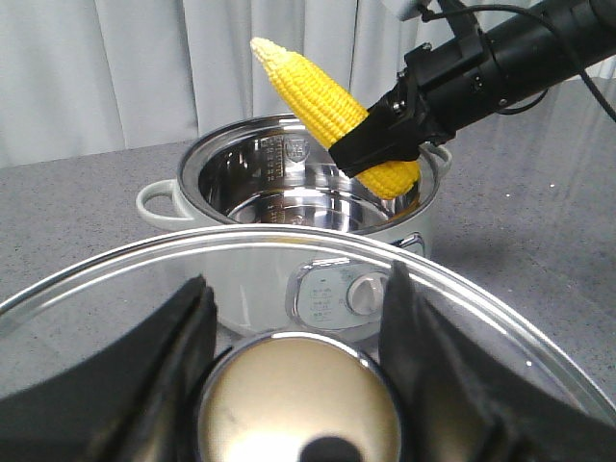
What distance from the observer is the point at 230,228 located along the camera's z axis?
0.205 meters

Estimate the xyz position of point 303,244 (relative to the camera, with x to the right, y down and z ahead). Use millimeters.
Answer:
(-2, 16, 214)

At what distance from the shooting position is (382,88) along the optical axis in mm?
901

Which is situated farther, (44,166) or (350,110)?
(44,166)

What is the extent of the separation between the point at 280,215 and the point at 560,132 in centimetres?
59.2

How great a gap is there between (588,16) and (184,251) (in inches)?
10.61

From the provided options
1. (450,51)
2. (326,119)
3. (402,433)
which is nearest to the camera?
(402,433)

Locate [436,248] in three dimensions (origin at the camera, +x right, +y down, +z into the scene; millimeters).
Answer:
(148, 46, 550)

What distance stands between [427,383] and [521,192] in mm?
635

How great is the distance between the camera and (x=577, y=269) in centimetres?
52.3

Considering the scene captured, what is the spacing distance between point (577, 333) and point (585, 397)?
0.343 metres

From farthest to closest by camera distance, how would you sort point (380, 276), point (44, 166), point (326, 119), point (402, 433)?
1. point (44, 166)
2. point (326, 119)
3. point (380, 276)
4. point (402, 433)

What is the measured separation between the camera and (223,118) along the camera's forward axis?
0.789 m

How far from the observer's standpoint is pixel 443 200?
25.26 inches

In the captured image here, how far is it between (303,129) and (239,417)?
0.454m

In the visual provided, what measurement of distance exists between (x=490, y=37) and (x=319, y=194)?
0.870 ft

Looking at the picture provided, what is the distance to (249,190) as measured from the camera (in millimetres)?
521

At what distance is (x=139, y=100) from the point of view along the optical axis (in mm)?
714

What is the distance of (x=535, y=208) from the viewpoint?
24.76 inches

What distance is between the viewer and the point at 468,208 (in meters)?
0.626

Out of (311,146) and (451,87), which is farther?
(311,146)

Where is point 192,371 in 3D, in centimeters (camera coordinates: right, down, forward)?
(-2.4, 3.3, 9.7)

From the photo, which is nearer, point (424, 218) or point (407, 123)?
point (407, 123)
